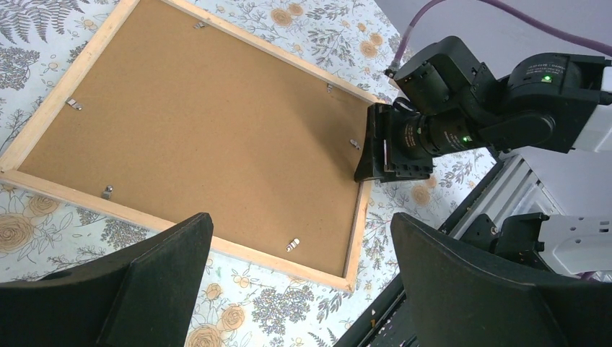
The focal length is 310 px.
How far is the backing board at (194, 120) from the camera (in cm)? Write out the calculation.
Physical size ≈ 39.9 cm
Edge pixels: (80, 83), (352, 173)
Apparent size = √((352 - 80)² + (173 - 83)²) = 287 px
Distance from the camera = focal length · physical size / apparent size = 310 · 39.9 / 287 = 43.1 cm
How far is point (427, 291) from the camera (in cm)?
10.6
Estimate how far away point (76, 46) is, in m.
0.408
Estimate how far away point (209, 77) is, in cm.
46.6
